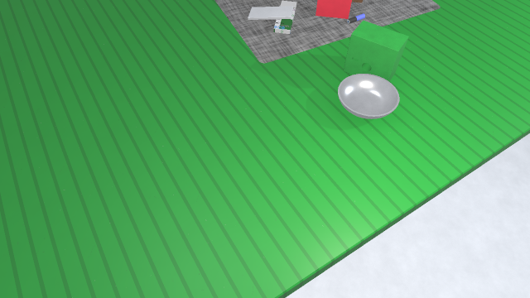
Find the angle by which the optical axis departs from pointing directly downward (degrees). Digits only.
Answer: 37
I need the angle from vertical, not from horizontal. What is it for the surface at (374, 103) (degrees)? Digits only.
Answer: 90
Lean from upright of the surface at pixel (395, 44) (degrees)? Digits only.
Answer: 90
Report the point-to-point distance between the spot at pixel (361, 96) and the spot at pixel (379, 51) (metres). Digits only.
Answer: 0.08
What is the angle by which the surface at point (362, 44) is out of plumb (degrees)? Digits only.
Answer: 0
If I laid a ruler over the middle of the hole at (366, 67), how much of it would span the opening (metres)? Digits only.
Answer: 0.02
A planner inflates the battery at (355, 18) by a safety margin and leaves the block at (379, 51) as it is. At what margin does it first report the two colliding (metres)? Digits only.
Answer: 0.11
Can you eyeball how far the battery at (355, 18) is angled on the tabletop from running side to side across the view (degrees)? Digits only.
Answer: 30
